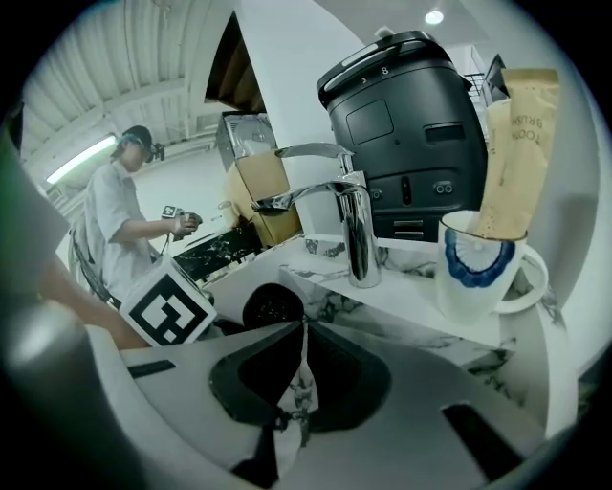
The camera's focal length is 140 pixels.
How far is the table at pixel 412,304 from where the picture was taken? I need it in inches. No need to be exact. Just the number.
5
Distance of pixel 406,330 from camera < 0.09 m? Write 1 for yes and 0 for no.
0
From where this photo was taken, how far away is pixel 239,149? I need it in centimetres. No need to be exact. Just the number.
115
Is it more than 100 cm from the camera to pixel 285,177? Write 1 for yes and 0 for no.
0
